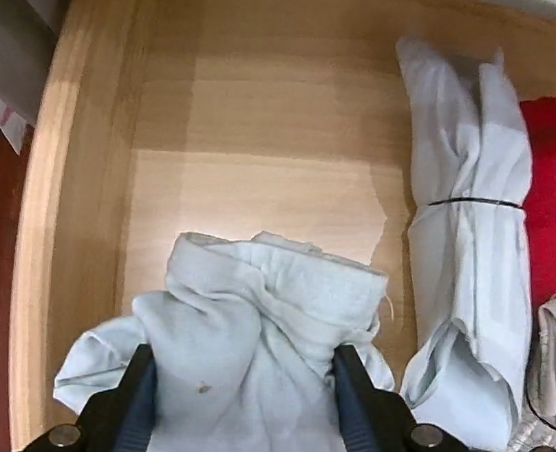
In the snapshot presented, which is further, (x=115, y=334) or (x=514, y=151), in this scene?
(x=514, y=151)

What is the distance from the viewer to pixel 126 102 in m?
0.20

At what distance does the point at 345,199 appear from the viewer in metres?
0.22

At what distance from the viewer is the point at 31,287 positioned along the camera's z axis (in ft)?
0.42

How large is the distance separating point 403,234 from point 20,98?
7.81 inches

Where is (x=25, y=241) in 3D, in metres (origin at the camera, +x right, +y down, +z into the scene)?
(-0.090, 0.005, 0.132)

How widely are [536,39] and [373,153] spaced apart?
16.5 centimetres

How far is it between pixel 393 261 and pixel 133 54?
17.3 centimetres

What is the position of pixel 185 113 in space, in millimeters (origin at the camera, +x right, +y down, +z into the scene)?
(-49, -61, 218)

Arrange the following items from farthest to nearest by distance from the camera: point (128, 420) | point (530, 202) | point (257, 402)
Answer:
1. point (530, 202)
2. point (257, 402)
3. point (128, 420)

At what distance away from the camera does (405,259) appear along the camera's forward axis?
0.21m

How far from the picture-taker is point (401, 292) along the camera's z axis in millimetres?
209

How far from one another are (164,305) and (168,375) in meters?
0.02

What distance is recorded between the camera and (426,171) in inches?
7.26

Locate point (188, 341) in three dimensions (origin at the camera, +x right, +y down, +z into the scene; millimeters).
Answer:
(-24, 32, 111)

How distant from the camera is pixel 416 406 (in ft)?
0.49

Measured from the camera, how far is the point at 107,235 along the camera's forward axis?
18.7cm

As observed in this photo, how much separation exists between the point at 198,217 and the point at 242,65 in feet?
0.29

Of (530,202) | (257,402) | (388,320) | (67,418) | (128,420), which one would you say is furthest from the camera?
(388,320)

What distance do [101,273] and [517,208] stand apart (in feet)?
0.61

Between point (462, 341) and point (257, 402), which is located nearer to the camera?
point (257, 402)

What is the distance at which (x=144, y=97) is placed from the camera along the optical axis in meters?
0.22

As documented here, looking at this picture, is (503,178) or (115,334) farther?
(503,178)
